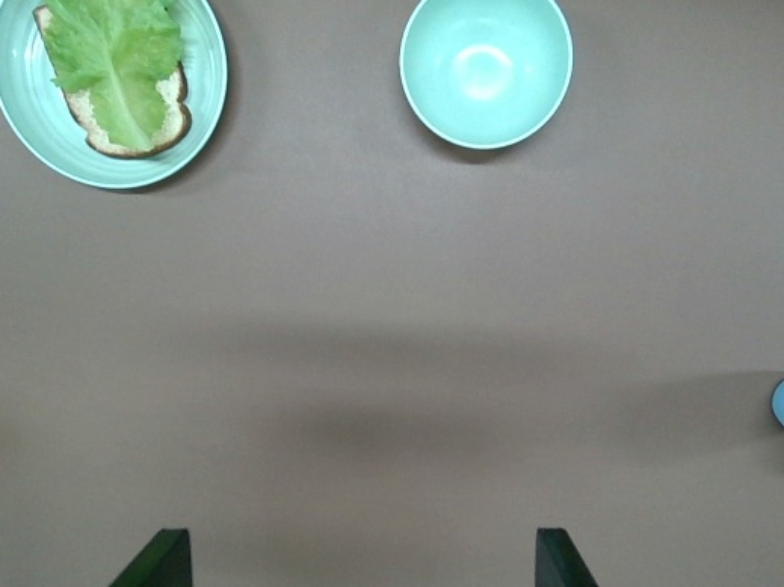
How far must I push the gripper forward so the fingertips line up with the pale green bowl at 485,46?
Estimated 13.8 inches.
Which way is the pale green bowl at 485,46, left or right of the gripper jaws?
For the pale green bowl at 485,46, it's right.
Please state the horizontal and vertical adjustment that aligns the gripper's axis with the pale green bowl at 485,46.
Move 3.2 inches right and 10.4 inches up.
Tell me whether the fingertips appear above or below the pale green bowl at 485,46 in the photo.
The fingertips appear below the pale green bowl at 485,46 in the photo.
